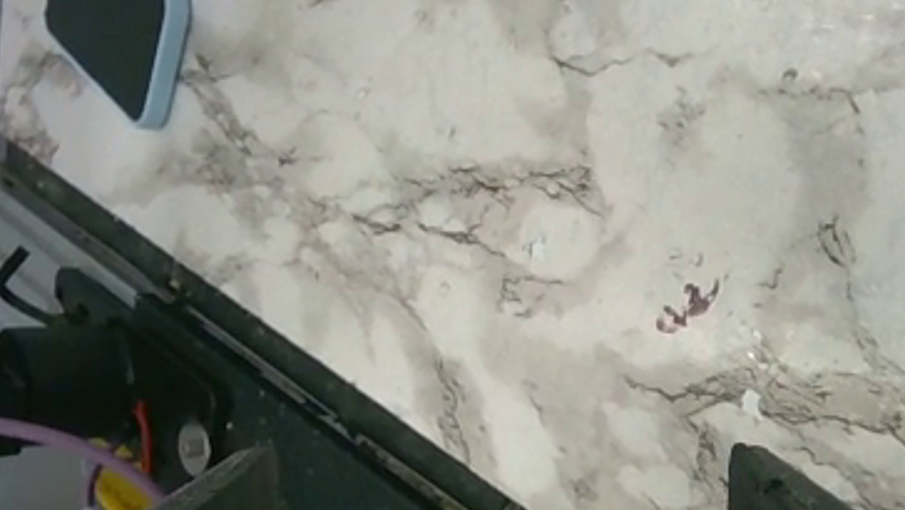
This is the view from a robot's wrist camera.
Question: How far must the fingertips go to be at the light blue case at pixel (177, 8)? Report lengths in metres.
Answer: roughly 0.408 m

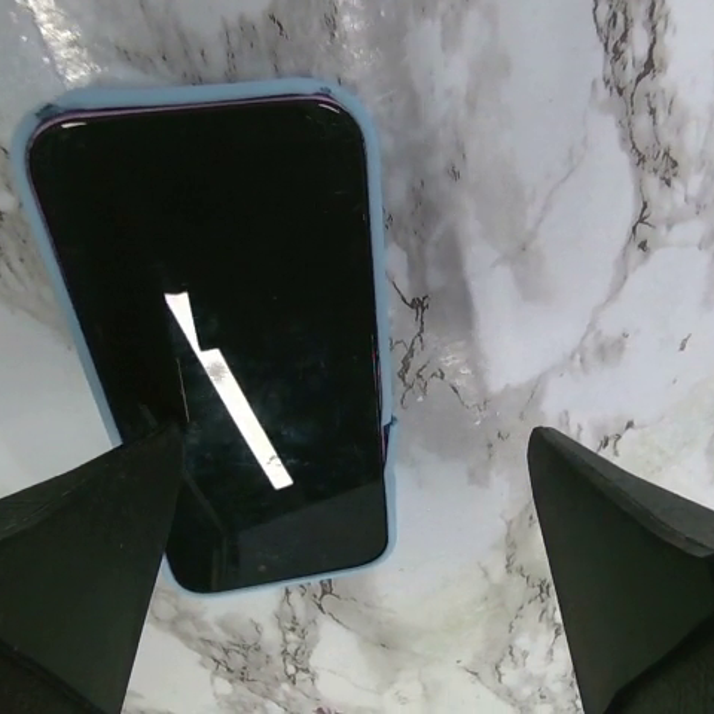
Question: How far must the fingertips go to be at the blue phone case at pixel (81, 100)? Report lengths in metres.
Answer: roughly 0.095 m

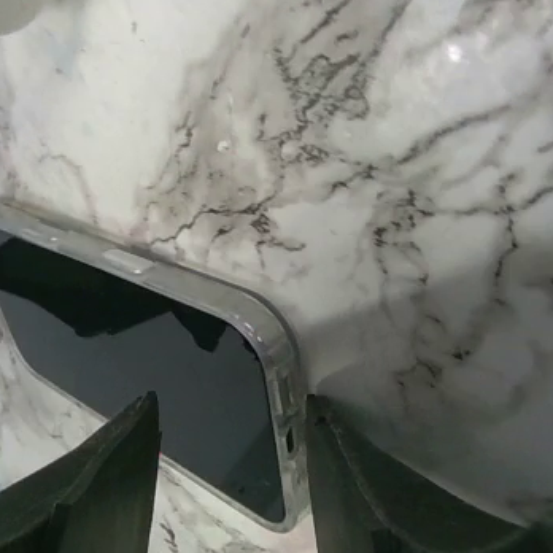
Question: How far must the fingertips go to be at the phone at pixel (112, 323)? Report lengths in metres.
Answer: roughly 0.057 m

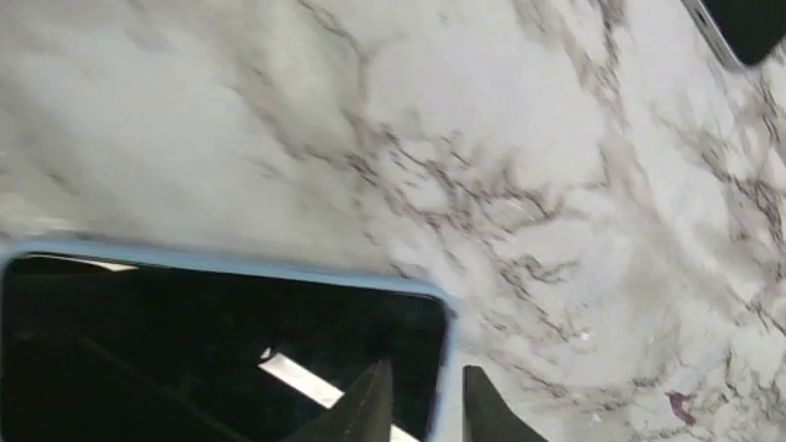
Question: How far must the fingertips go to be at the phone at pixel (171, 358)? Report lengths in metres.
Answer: roughly 0.099 m

